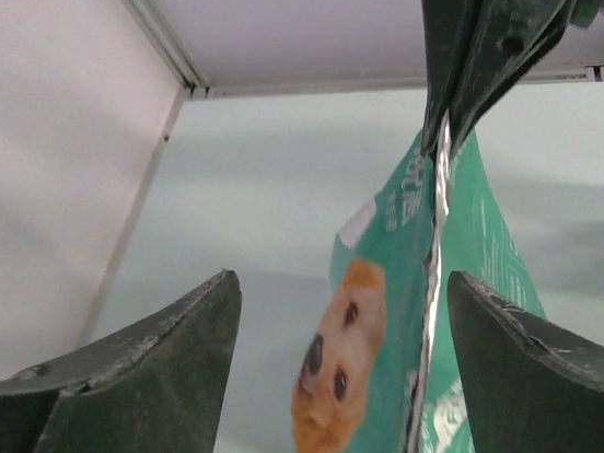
- Fingertips to the teal bag at pixel (357, 376): how far?
- 9.7 centimeters.
